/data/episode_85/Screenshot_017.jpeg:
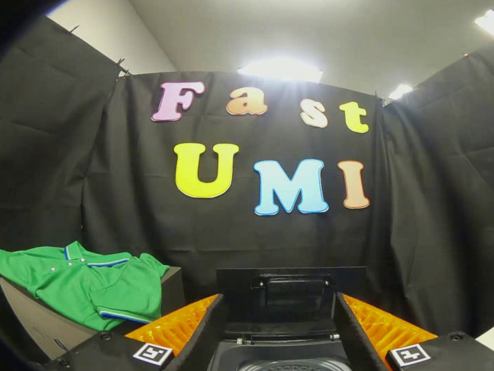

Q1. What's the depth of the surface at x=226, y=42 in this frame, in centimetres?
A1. 222.0

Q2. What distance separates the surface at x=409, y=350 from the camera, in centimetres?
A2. 4.6

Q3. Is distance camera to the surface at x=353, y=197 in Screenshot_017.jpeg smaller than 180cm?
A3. Yep.

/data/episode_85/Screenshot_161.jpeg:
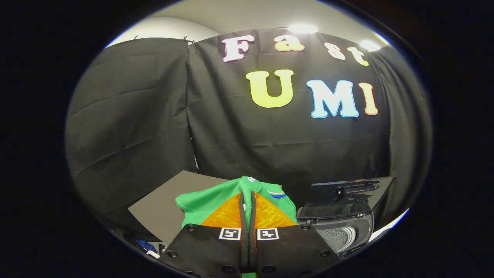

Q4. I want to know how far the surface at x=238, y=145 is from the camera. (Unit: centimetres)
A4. 94.0

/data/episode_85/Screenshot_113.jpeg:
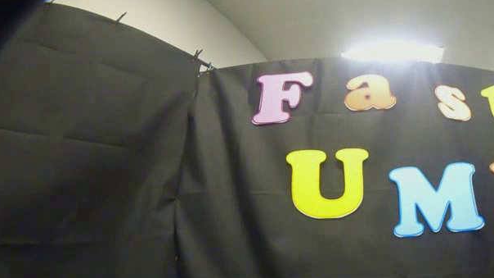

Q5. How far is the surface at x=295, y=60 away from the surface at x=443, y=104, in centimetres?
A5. 79.2

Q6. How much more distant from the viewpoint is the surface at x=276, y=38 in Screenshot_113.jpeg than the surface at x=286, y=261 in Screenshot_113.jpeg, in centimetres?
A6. 190.4

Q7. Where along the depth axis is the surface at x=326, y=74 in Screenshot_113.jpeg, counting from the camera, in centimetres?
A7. 129.5

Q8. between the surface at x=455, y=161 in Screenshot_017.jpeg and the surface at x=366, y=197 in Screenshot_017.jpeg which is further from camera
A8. surface at x=366, y=197 in Screenshot_017.jpeg

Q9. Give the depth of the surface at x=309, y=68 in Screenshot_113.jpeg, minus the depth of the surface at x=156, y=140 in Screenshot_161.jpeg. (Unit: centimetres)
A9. 72.0

